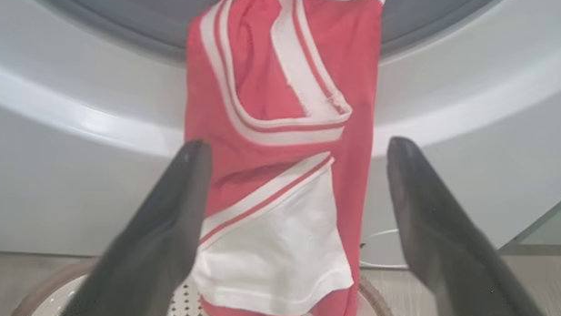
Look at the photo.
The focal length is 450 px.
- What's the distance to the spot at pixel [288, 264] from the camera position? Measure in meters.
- ~0.336 meters
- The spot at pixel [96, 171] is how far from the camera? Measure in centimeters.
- ~36.2 centimeters
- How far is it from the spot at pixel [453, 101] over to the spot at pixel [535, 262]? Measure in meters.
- ~0.434 meters
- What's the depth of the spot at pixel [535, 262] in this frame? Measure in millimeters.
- ~619 millimeters
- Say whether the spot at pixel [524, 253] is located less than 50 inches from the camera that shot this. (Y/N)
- Y
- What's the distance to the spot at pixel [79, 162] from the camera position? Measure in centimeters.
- ~35.2 centimeters
